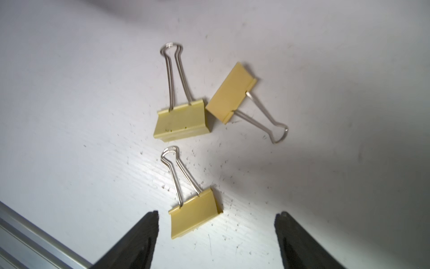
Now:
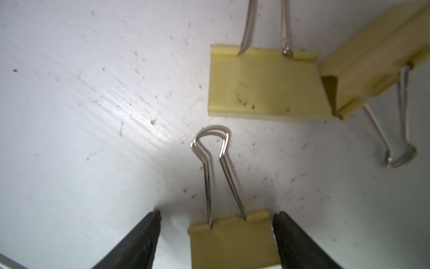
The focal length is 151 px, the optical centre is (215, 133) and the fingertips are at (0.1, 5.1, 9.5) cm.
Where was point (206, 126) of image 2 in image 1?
[166, 148]
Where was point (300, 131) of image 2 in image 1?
[214, 137]
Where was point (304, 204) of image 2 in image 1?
[234, 180]
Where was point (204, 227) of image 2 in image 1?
[177, 207]
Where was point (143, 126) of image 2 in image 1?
[137, 156]
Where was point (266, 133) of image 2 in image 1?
[197, 143]
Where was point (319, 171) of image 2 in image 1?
[234, 156]
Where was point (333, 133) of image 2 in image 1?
[233, 133]
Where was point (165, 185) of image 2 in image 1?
[152, 186]
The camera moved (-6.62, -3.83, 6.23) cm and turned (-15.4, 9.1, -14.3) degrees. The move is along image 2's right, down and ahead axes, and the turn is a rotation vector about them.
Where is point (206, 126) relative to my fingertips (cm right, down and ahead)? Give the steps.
In image 1: (166, 148)
Lens distortion: small
With the camera's turn undone = (166, 148) rotated by (15.4, -9.1, 14.3) degrees = (139, 90)
Parallax in x = 139 - 206 = -67 px
Pixels from centre = 139 - 215 = -76 px
Depth = (focal length * move right - pixels from centre * move ahead) / parallax = (151 * (-6.62) - (-76) * 6.23) / (-67) = (-999.62 - (-473.48)) / (-67) = -526.14 / (-67) = 7.9 cm
Right of the camera = (x - centre x) * depth / focal length = (206 - 215) * 7.9 / 151 = -0.5 cm
Down from the camera = (y - centre y) * depth / focal length = (126 - 133) * 7.9 / 151 = -0.4 cm
From the fingertips = (right, down, depth) - fingertips = (-0.5, -0.4, 7.9) - (0.1, 5.1, 9.5) = (-0.6, -5.5, -1.6) cm
Between the fingers? no
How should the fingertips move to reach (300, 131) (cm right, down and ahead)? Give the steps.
In image 1: (214, 137)
Lens distortion: small
With the camera's turn undone = (214, 137) rotated by (15.4, -9.1, 14.3) degrees = (194, 92)
Parallax in x = 194 - 300 = -106 px
Pixels from centre = 194 - 215 = -21 px
Depth = (focal length * move right - pixels from centre * move ahead) / parallax = (151 * (-6.62) - (-21) * 6.23) / (-106) = (-999.62 - (-130.83)) / (-106) = -868.79 / (-106) = 8.2 cm
Right of the camera = (x - centre x) * depth / focal length = (300 - 215) * 8.2 / 151 = 4.6 cm
Down from the camera = (y - centre y) * depth / focal length = (131 - 133) * 8.2 / 151 = -0.1 cm
From the fingertips = (right, down, depth) - fingertips = (4.6, -0.1, 8.2) - (0.1, 5.1, 9.5) = (4.5, -5.2, -1.3) cm
Between the fingers? no
